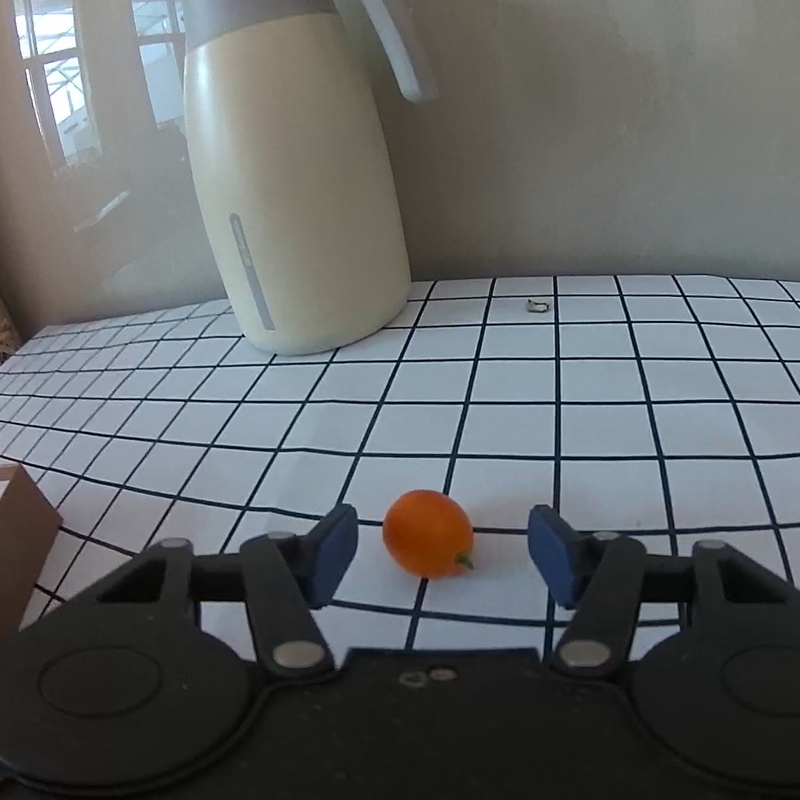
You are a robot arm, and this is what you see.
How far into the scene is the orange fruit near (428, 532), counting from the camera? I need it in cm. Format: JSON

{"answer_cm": 15.9}

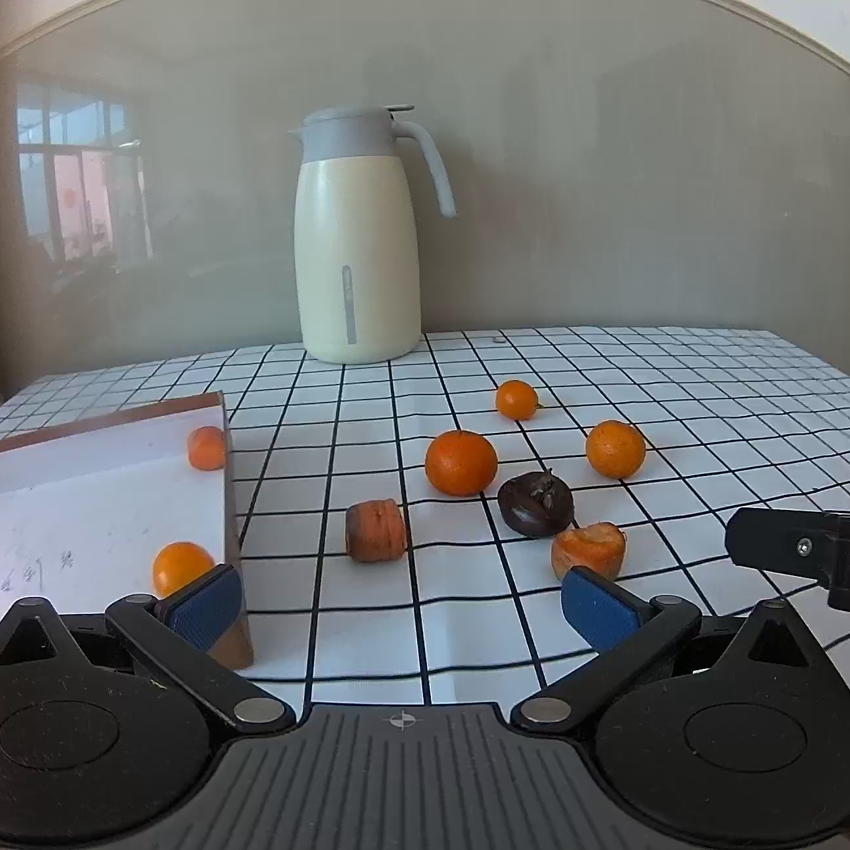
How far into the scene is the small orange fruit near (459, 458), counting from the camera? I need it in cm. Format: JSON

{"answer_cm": 27.6}

